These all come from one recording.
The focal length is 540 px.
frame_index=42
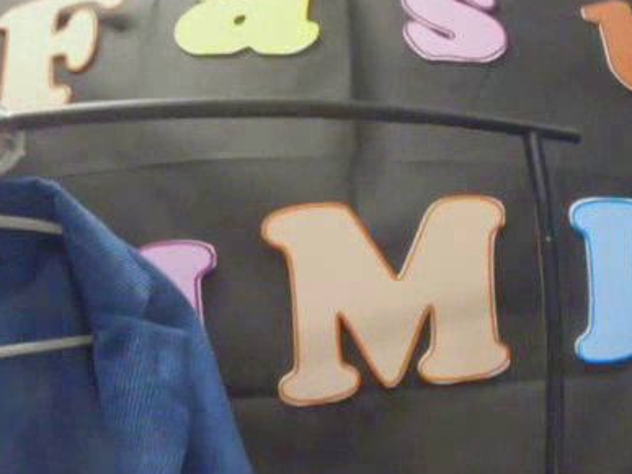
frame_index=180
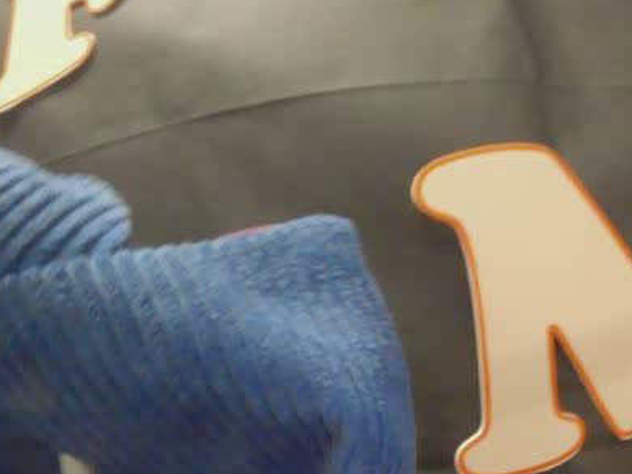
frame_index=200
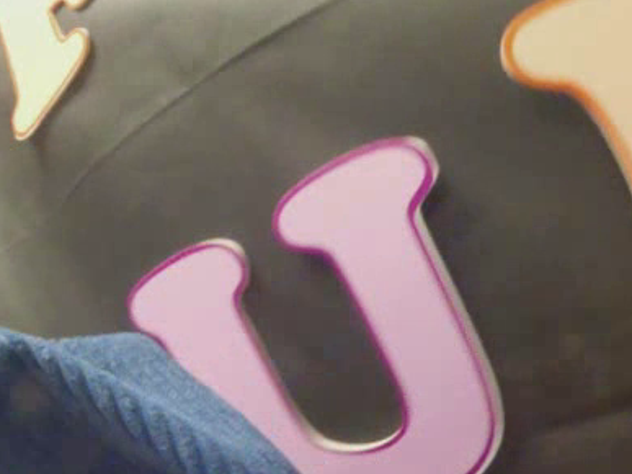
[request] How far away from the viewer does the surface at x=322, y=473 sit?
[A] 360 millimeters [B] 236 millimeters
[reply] [A]
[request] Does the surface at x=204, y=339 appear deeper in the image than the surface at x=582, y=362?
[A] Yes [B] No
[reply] [A]
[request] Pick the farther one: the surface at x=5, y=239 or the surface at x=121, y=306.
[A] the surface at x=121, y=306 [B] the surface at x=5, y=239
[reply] [B]
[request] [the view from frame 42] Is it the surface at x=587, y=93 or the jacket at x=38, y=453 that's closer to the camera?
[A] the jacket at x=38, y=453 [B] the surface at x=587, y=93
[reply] [A]
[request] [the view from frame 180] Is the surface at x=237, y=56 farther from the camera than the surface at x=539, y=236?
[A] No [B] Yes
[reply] [B]
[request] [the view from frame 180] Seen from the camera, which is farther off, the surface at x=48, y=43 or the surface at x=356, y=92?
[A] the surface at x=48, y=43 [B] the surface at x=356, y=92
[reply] [A]
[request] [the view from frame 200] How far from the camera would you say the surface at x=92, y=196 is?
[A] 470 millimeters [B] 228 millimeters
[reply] [A]
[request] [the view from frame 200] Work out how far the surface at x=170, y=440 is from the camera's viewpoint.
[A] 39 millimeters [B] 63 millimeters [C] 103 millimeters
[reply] [C]
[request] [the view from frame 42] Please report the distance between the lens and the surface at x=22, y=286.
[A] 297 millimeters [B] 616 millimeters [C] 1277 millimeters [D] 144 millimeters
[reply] [A]
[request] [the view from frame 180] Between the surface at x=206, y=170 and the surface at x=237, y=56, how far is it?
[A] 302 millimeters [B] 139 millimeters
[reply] [B]
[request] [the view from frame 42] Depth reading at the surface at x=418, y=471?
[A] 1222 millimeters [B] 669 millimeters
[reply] [B]
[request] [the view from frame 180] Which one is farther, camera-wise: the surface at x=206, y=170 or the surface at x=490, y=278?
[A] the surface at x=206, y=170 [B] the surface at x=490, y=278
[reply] [A]
